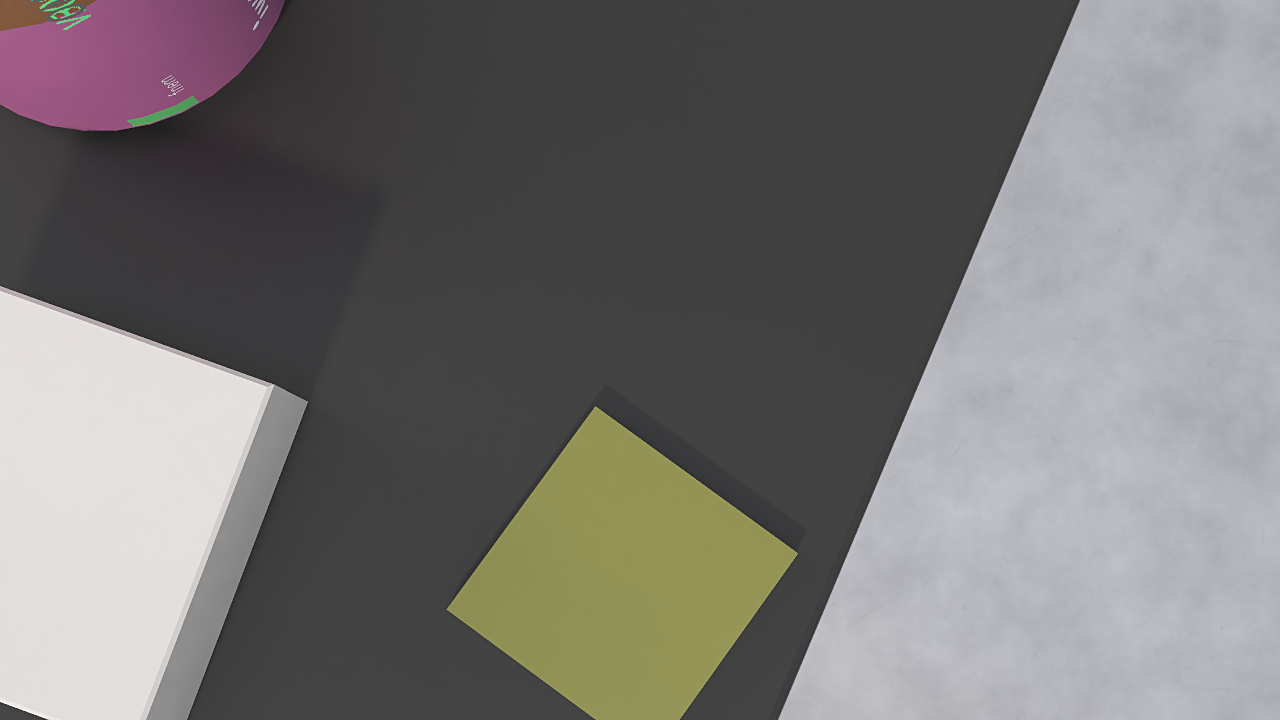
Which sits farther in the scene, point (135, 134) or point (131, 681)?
point (135, 134)

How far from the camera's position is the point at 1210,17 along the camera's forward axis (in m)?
1.289

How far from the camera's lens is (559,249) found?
0.351 meters

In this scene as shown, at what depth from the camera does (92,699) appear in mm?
307

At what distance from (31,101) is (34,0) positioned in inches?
2.24

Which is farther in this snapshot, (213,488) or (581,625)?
(581,625)

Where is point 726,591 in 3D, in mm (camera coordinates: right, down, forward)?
(16, 43, 340)

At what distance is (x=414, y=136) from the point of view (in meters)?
0.353

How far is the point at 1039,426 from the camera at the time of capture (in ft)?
4.121

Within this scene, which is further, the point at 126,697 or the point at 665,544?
the point at 665,544

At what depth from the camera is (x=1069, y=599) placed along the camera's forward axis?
1243mm

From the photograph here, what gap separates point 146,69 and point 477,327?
0.253 feet

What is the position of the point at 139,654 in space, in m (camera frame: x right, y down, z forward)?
(-0.084, 0.050, 0.308)

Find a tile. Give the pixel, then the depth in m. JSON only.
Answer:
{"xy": [622, 578], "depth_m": 0.340}

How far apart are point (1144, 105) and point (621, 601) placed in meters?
1.032

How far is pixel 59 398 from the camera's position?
31.3cm

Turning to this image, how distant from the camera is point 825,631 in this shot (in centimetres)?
124.0

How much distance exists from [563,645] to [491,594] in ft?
0.054
